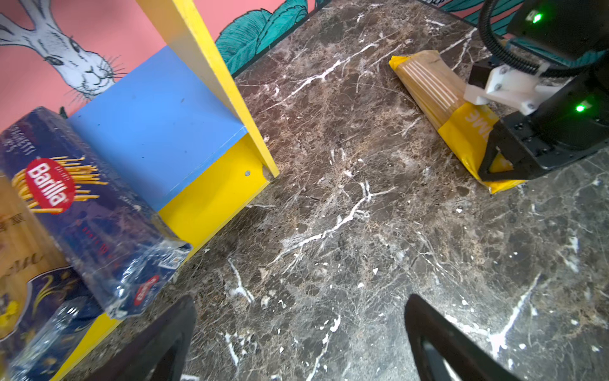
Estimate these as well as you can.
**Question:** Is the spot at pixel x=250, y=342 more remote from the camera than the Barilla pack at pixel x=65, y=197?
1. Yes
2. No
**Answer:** 1

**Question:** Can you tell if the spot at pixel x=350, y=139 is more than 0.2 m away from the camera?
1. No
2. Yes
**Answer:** 2

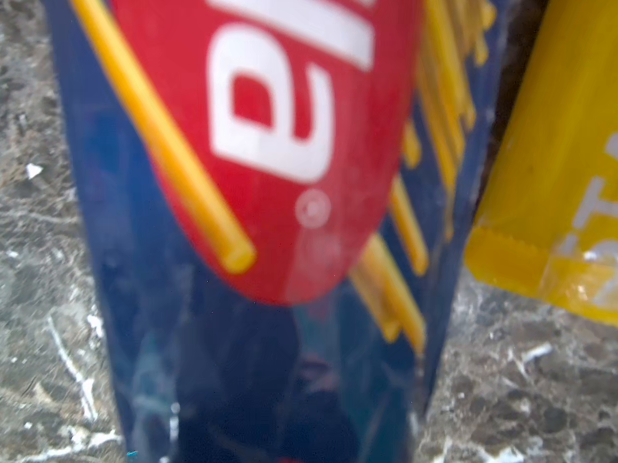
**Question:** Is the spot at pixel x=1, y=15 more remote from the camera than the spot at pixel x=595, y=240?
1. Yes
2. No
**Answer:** 1

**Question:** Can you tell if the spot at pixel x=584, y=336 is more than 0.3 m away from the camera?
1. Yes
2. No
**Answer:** 2

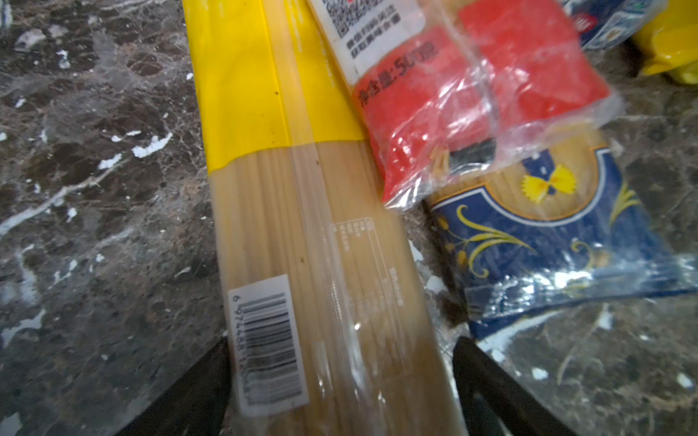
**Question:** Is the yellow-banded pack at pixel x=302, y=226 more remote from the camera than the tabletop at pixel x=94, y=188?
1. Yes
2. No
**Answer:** 2

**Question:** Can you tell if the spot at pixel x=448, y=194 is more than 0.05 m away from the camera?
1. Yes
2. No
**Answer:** 1

